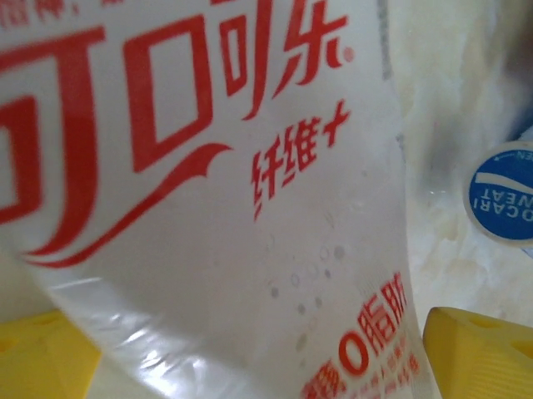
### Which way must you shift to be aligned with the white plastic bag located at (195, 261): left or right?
left

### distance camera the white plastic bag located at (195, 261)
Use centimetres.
5.8 cm

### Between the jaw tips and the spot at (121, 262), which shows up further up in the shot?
the spot at (121, 262)

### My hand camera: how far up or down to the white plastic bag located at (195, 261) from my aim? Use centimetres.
up 3.7 cm

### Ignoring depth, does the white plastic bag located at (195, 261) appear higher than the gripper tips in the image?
yes

